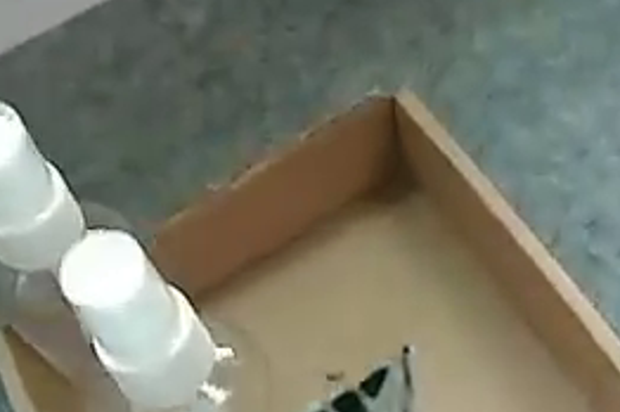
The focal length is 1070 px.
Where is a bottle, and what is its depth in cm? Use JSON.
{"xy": [159, 353], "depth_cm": 22.9}
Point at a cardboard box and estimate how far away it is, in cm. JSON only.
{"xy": [363, 242], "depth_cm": 37.6}
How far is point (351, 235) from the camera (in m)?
0.377
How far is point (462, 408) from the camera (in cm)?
33.8
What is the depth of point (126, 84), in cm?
43.5
